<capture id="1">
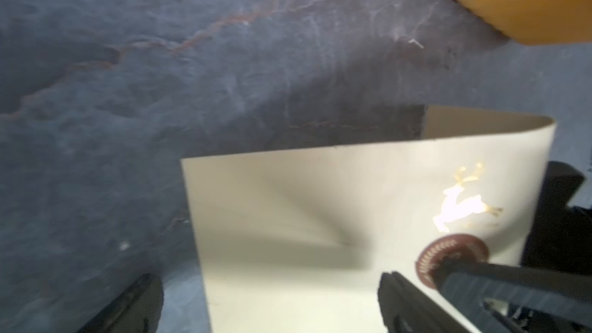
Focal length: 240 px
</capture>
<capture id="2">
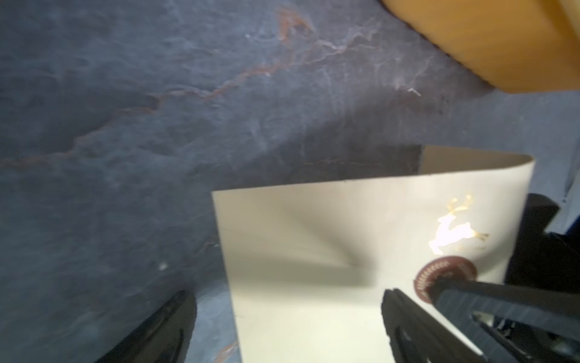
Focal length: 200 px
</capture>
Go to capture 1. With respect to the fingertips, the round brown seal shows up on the right side of the frame.
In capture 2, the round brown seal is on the right.
